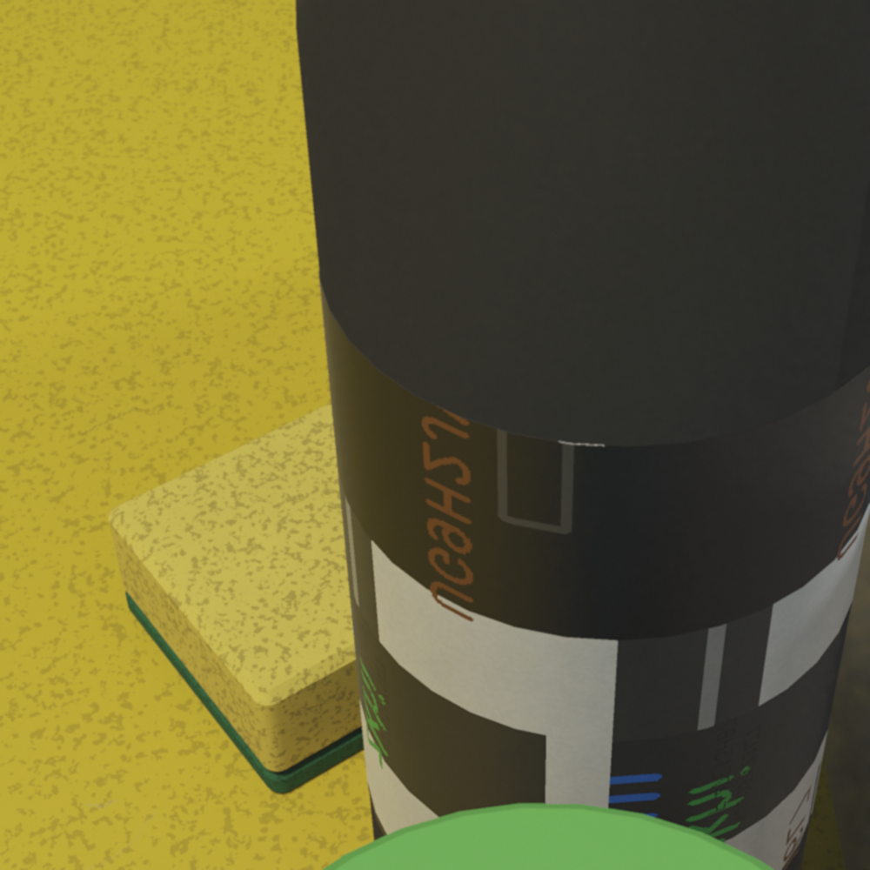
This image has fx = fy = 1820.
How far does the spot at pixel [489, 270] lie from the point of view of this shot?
I'd say 0.194 meters.
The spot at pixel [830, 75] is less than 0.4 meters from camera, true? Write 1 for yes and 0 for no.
1
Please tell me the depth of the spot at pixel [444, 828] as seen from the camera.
0.184 meters, roughly.
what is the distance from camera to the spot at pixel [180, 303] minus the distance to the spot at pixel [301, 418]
That's about 0.078 meters.
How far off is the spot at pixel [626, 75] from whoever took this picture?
Close to 0.178 meters.
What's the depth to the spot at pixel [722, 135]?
Close to 0.181 meters.
